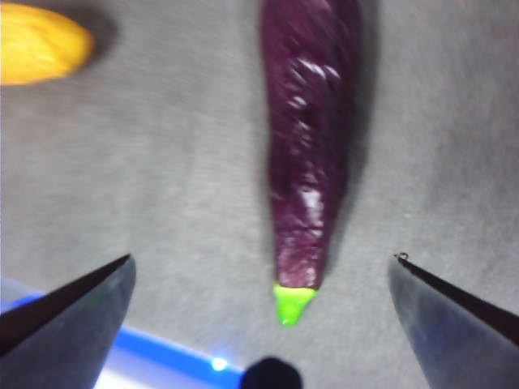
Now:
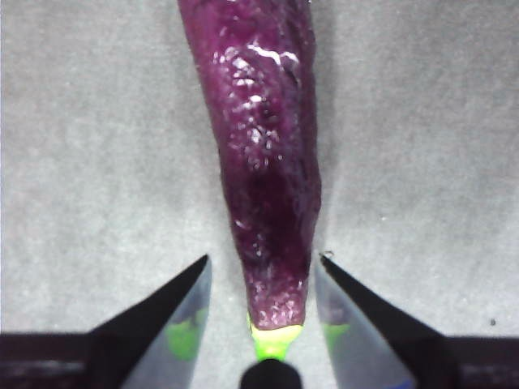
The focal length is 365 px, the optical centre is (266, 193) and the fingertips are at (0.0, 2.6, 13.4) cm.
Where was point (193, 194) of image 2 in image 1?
[248, 176]
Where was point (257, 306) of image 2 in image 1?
[279, 265]
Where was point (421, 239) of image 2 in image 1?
[439, 237]
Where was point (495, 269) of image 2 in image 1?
[505, 274]
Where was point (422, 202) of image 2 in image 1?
[443, 204]
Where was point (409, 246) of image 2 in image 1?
[428, 242]
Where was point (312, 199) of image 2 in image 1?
[338, 186]
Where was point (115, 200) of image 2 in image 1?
[189, 173]
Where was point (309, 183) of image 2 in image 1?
[336, 172]
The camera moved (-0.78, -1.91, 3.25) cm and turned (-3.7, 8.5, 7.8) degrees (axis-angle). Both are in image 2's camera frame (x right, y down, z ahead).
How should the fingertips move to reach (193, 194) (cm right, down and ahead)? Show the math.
In image 1: (248, 176)
Lens distortion: small
With the camera's turn undone = (248, 176) rotated by (3.7, -8.5, -7.8) degrees = (189, 158)
Parallax in y = 158 - 194 = -36 px
Pixels from centre = 158 - 193 = -35 px
Depth = (focal length × move down - pixels from centre × move ahead) / parallax = (365 × (-1.91) - (-35) × 3.25) / (-36) = (-697.15 - (-113.75)) / (-36) = -583.4 / (-36) = 16.2 cm
Right of the camera = (x - centre x) × depth / focal length = (193 - 266) × 16.2 / 365 = -3.2 cm
Down from the camera = (y - centre y) × depth / focal length = (194 - 193) × 16.2 / 365 = 0.0 cm
Offset = (right, down, depth) - fingertips = (-3.2, 0.0, 16.2) - (0.0, 2.6, 13.4) = (-3.2, -2.6, 2.8) cm
If I closed now, would that point be between the fingertips? no
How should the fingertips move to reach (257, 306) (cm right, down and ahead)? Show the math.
In image 1: (279, 265)
Lens distortion: small
With the camera's turn undone = (279, 265) rotated by (3.7, -8.5, -7.8) degrees = (233, 242)
Parallax in y = 242 - 306 = -64 px
Pixels from centre = 242 - 193 = 49 px
Depth = (focal length × move down - pixels from centre × move ahead) / parallax = (365 × (-1.91) - 49 × 3.25) / (-64) = (-697.15 - 159.25) / (-64) = -856.4 / (-64) = 13.4 cm
Right of the camera = (x - centre x) × depth / focal length = (257 - 266) × 13.4 / 365 = -0.3 cm
Down from the camera = (y - centre y) × depth / focal length = (306 - 193) × 13.4 / 365 = 4.1 cm
Offset = (right, down, depth) - fingertips = (-0.3, 4.1, 13.4) - (0.0, 2.6, 13.4) = (-0.3, 1.5, 0.0) cm
If I closed now, would that point be between the fingertips? maybe
